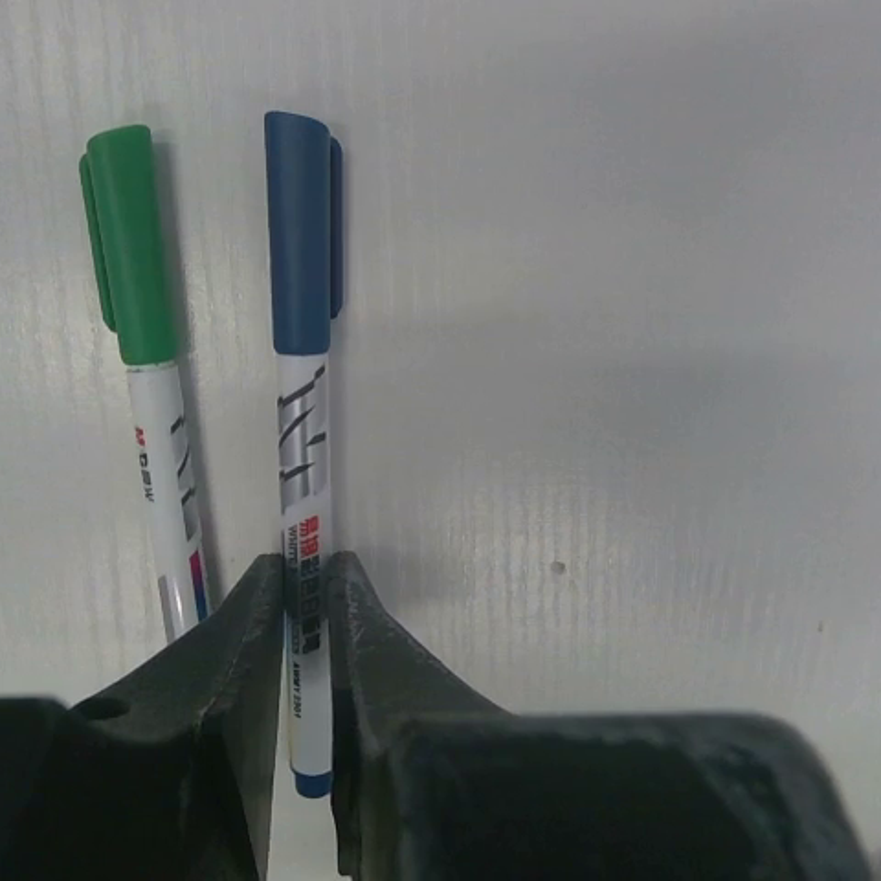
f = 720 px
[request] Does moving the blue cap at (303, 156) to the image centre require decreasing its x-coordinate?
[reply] No
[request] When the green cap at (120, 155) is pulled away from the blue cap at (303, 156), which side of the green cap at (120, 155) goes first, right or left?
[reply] Left
